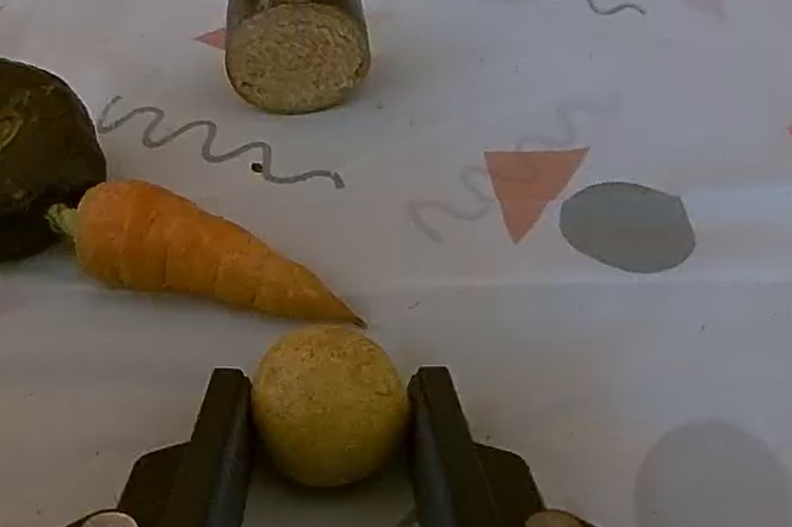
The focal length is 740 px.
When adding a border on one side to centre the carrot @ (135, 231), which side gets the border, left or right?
left
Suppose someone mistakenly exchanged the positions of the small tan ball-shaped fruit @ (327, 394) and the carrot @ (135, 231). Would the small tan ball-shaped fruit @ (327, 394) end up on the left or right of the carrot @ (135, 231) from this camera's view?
left
